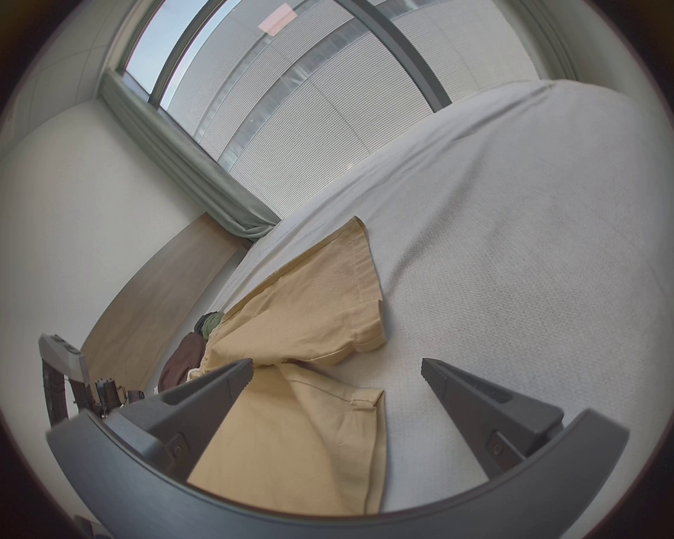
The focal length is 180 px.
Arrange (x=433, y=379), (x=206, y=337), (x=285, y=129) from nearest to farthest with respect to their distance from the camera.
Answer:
(x=433, y=379), (x=206, y=337), (x=285, y=129)

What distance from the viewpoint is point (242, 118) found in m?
0.90

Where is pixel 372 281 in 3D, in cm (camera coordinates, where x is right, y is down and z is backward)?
(3.7, 1.2, -18.2)

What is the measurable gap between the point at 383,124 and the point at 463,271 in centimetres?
115.5

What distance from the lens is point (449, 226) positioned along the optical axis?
162mm

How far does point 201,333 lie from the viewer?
1.661ft

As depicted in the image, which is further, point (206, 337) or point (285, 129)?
point (285, 129)

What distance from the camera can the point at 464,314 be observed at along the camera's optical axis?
0.335ft

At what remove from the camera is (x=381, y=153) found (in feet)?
2.19

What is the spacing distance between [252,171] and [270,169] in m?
0.14

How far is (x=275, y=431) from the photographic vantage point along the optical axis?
134mm

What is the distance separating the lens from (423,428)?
7.4cm

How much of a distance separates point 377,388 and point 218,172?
1470 millimetres

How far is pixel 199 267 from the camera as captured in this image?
101.3 cm

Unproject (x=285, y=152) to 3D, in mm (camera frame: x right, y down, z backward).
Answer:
(-331, -768, -1039)

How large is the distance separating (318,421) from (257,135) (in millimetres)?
1412

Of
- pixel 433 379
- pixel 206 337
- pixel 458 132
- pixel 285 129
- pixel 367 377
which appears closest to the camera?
pixel 433 379

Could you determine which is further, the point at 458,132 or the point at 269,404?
the point at 458,132

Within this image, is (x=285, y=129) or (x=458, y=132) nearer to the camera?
(x=458, y=132)

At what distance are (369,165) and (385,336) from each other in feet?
2.21

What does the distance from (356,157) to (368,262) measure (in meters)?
1.07

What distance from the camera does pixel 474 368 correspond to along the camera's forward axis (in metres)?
0.08

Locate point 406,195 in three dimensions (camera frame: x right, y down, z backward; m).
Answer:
(0.112, -0.118, -0.267)
